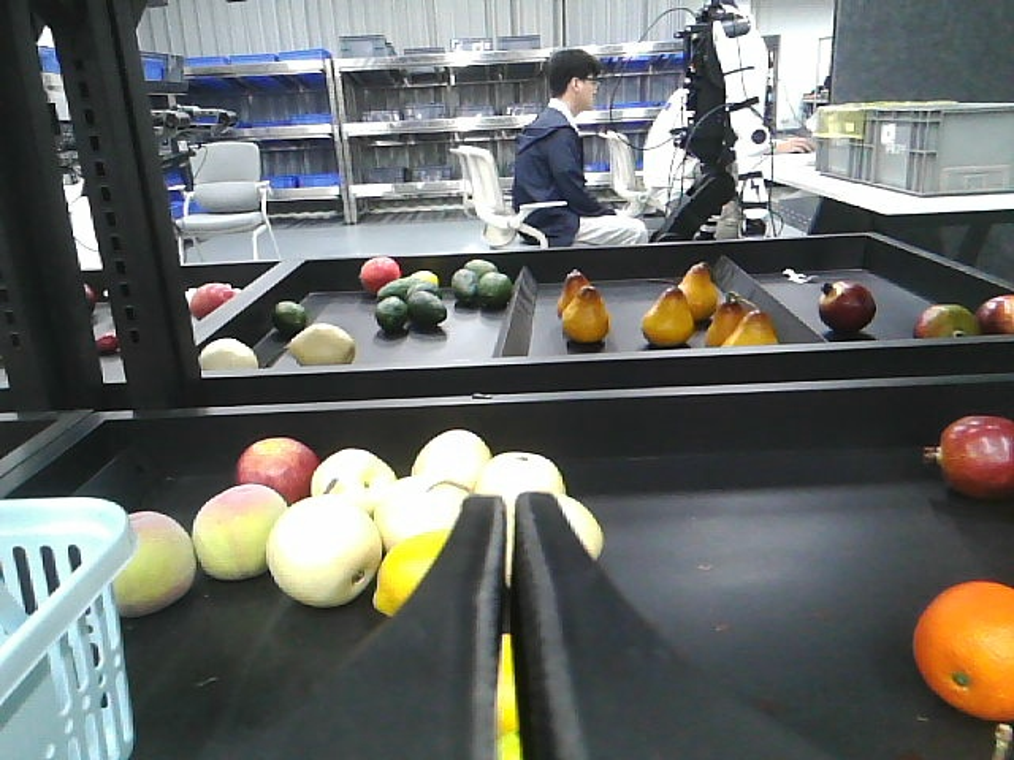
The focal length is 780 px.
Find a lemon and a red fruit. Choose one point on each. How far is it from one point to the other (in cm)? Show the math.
Lemon: pixel (409, 561), depth ≈ 56.8 cm
Red fruit: pixel (973, 455), depth ≈ 68.6 cm
Offset across the image ≈ 48.1 cm
Depth offset = 68.6 - 56.8 = 11.8 cm
Distance = √(offset across the image² + depth offset²) = √(48.1² + 11.8²) = 49.5 cm
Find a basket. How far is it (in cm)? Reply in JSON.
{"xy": [65, 547], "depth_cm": 46.4}
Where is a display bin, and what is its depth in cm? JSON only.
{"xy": [392, 368], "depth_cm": 92.9}
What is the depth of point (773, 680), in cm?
51.4
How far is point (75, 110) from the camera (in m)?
0.769
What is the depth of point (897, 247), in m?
1.427
